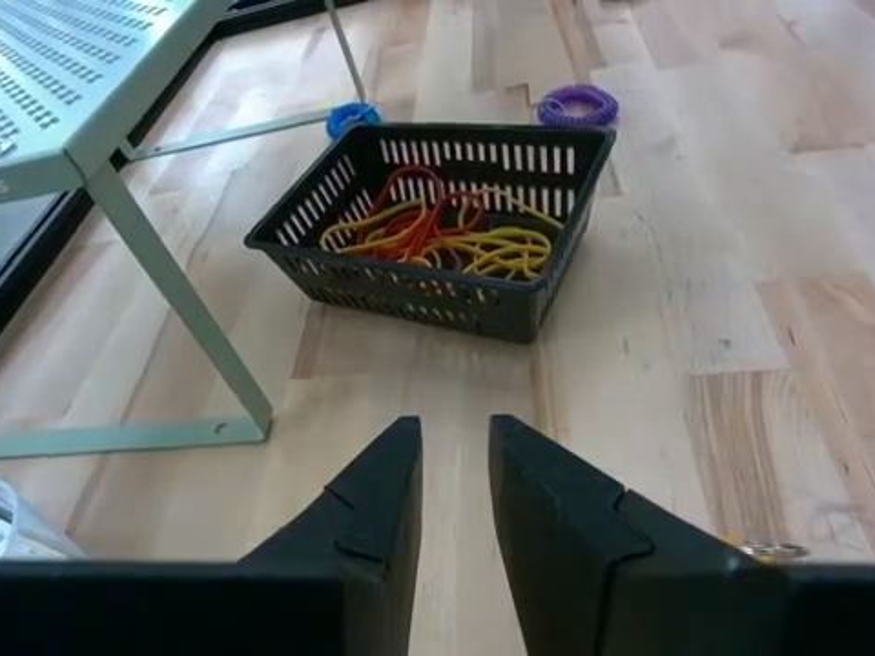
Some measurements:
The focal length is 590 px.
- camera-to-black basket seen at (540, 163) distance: 30 cm
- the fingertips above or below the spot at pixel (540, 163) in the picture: below
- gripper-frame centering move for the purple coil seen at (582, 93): right: 11 cm, up: 7 cm
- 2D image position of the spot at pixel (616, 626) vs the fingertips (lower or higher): lower
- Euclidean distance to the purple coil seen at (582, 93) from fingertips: 36 cm
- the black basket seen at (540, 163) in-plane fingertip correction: right: 6 cm, up: 3 cm
